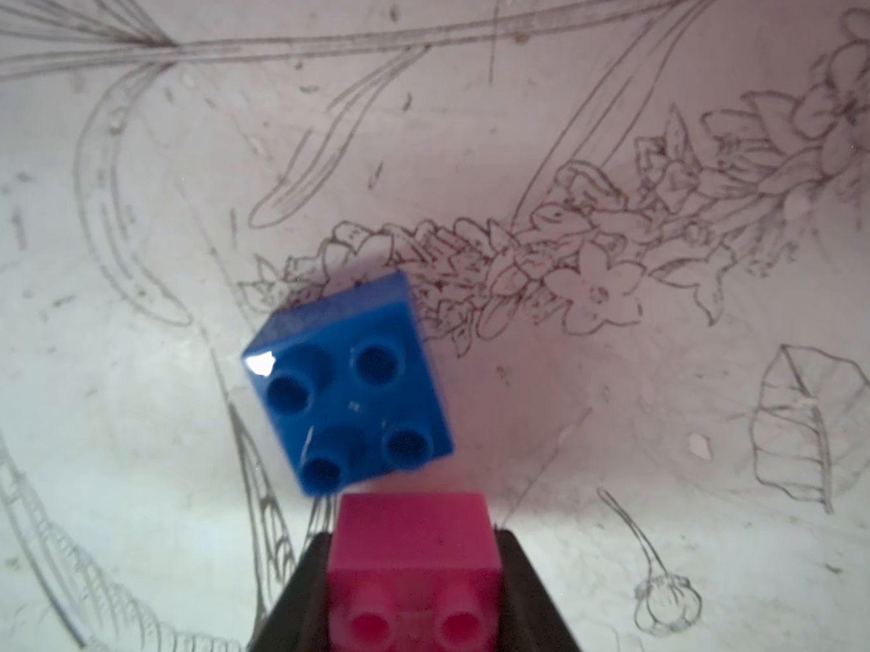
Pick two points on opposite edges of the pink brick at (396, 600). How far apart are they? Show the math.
Real size ≈ 3.0 cm
Opposite edges: (329, 600), (498, 600)
Size in the image = 498 - 329 = 169 px
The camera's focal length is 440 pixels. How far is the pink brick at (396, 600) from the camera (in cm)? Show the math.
Distance = focal length · real size / size in the image = 440 · 3.0 / 169 = 7.8 cm
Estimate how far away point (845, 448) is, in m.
0.11
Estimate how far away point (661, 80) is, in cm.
8.5
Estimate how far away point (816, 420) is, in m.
0.11
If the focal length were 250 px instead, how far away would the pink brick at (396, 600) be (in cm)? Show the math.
Distance = focal length · real size / size in the image = 250 · 3.0 / 169 = 4.4 cm
